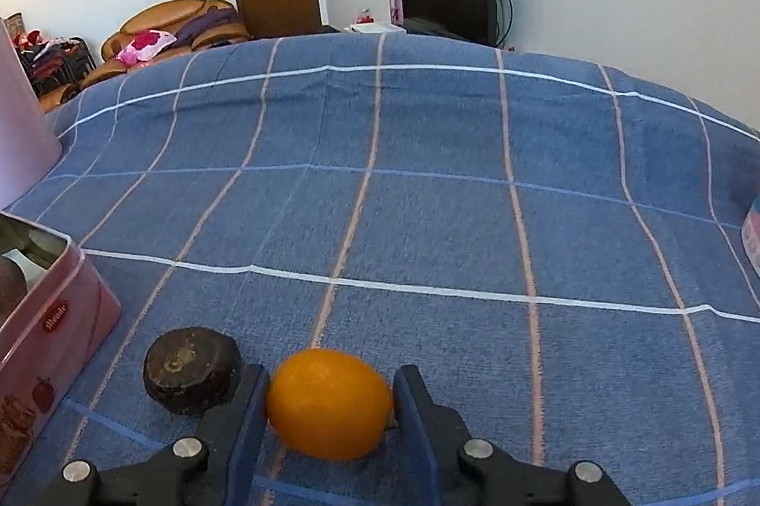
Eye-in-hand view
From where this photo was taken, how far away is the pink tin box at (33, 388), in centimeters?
about 12.7 centimeters
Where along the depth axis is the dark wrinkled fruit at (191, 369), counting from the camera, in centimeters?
about 12.4 centimeters
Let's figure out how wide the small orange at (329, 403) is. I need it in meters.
about 0.038 meters
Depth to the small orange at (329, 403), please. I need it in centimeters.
about 10.3 centimeters
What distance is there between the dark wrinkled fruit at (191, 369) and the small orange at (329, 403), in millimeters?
about 52 millimeters
